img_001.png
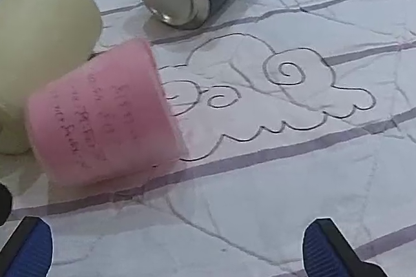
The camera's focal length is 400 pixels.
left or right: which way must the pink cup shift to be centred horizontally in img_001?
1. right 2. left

1. right

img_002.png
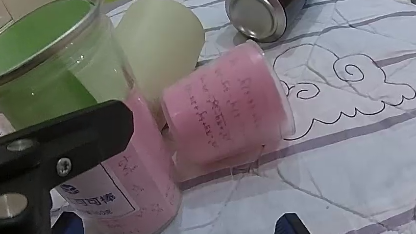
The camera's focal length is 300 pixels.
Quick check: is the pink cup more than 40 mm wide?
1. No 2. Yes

2. Yes

